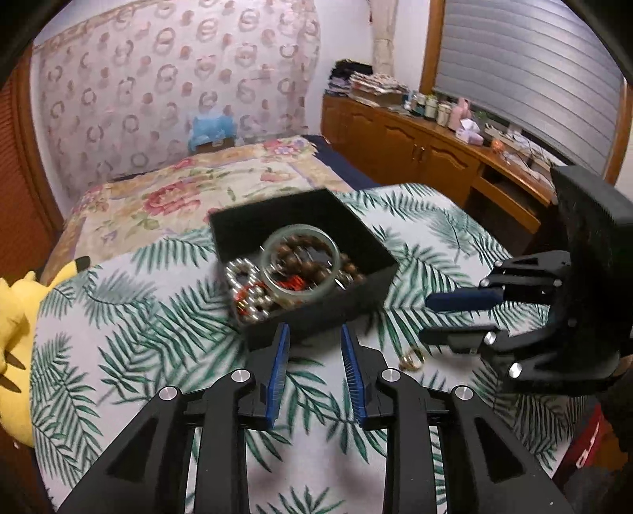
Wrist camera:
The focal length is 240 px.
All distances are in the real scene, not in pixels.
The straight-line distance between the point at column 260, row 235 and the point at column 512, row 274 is 24.1 centimetres.
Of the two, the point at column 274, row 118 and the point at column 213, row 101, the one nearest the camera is the point at column 213, row 101.
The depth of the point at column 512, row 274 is 15.0 centimetres.
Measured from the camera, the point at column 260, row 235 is 24.9 centimetres away.
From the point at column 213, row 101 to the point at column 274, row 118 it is 54.2 centimetres.
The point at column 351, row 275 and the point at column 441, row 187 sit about 125.3 centimetres from each other.
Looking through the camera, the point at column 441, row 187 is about 118.1 centimetres away.
